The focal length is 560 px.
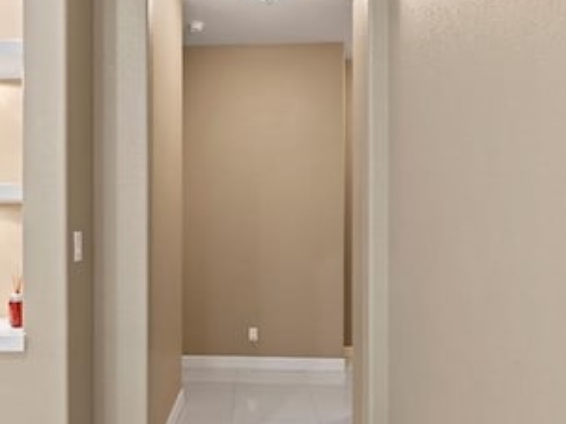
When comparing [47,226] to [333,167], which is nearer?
[47,226]

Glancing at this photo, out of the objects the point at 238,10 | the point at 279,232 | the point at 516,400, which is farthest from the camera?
the point at 279,232

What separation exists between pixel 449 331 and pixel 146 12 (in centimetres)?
167

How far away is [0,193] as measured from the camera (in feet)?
6.19

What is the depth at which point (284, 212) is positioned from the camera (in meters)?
5.18

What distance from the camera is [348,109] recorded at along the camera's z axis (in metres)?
5.86

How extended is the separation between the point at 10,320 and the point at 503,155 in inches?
70.8

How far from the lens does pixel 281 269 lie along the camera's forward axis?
5164mm

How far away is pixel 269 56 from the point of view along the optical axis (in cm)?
518

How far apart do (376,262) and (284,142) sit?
3051 millimetres

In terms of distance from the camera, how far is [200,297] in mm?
5099

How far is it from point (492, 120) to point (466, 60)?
9.3 inches

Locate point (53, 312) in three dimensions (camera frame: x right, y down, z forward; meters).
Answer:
(-0.81, 0.35, 1.86)

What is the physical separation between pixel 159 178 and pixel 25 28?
1.24m

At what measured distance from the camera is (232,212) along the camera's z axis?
5139 mm

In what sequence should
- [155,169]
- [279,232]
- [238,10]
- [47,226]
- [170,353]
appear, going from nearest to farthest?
[47,226] → [155,169] → [170,353] → [238,10] → [279,232]

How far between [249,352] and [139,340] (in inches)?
119

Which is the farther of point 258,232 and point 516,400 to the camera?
point 258,232

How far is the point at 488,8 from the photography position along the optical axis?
1.40 metres

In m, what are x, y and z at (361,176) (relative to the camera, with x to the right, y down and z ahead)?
(0.33, -0.15, 2.52)

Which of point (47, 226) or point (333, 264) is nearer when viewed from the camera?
point (47, 226)

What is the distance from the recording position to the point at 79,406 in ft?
6.56

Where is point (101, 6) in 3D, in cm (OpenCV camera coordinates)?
(-76, -85, 224)
